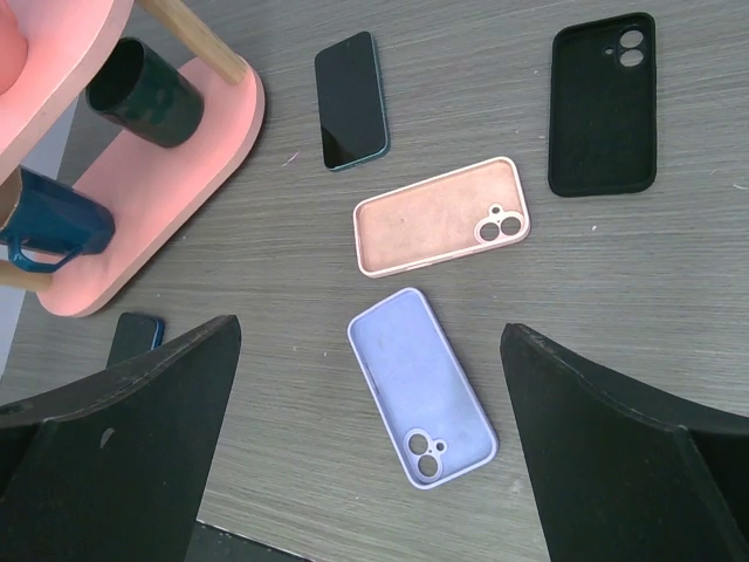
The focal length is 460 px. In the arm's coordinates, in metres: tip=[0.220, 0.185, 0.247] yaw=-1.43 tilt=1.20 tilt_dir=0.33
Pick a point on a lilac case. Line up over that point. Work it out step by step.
Lilac case: at (440, 432)
Going straight down, the gripper lands at: (506, 381)
Offset right in the image ≈ -0.053 m
Offset up in the image ≈ -0.038 m
Image right, in the arm's axes = (cos(yaw), sin(yaw)) = (cos(-1.43), sin(-1.43)) = (0.140, -0.990)
Image up, in the arm's axes = (-sin(yaw), cos(yaw)) = (0.990, 0.140)
Move = offset right × image right + offset up × image up = -0.053 × (0.140, -0.990) + (-0.038) × (0.990, 0.140) = (-0.045, 0.047) m
Target = tip + move = (0.220, 0.185) + (-0.045, 0.047) = (0.175, 0.232) m
Length of the move = √((-0.045)² + 0.047²) = 0.065 m
Lined up before the move (within 0.02 m)? 0.065 ≥ 0.02, so no
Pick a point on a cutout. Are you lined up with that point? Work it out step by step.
Cutout: at (633, 57)
Going straight down, the gripper lands at: (506, 381)
Offset right in the image ≈ 0.121 m
Offset up in the image ≈ 0.248 m
Image right, in the arm's axes = (cos(yaw), sin(yaw)) = (cos(-1.43), sin(-1.43)) = (0.140, -0.990)
Image up, in the arm's axes = (-sin(yaw), cos(yaw)) = (0.990, 0.140)
Move = offset right × image right + offset up × image up = 0.121 × (0.140, -0.990) + 0.248 × (0.990, 0.140) = (0.262, -0.085) m
Target = tip + move = (0.220, 0.185) + (0.262, -0.085) = (0.482, 0.100) m
Length of the move = √(0.262² + (-0.085)²) = 0.275 m
Lined up (within 0.02 m)? 0.275 ≥ 0.02, so no
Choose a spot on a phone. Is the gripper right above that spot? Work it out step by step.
Phone: at (346, 69)
Going straight down, the gripper lands at: (506, 381)
Offset right in the image ≈ -0.135 m
Offset up in the image ≈ 0.322 m
Image right, in the arm's axes = (cos(yaw), sin(yaw)) = (cos(-1.43), sin(-1.43)) = (0.140, -0.990)
Image up, in the arm's axes = (-sin(yaw), cos(yaw)) = (0.990, 0.140)
Move = offset right × image right + offset up × image up = -0.135 × (0.140, -0.990) + 0.322 × (0.990, 0.140) = (0.300, 0.179) m
Target = tip + move = (0.220, 0.185) + (0.300, 0.179) = (0.520, 0.364) m
Length of the move = √(0.300² + 0.179²) = 0.349 m
Lined up (within 0.02 m)? 0.349 ≥ 0.02, so no
